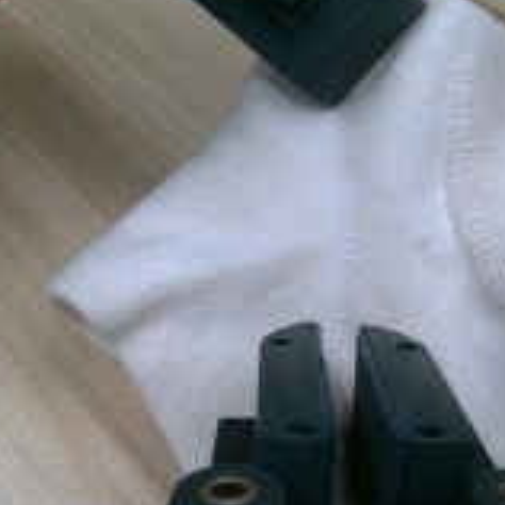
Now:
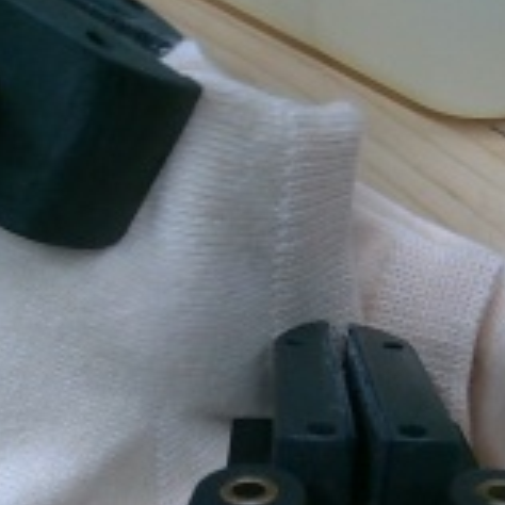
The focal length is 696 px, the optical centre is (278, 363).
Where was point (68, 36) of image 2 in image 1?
moved
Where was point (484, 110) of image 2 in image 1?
out of view
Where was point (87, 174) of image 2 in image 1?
moved
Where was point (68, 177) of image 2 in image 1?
moved
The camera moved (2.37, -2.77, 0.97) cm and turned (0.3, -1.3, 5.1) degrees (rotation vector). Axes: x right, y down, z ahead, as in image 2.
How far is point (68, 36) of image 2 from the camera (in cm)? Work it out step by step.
In image 1: it moved, so can't triangulate
Estimated depth ≈ 6.3 cm
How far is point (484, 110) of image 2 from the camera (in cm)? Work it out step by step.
In image 1: out of view, so can't triangulate
Estimated depth ≈ 14.7 cm
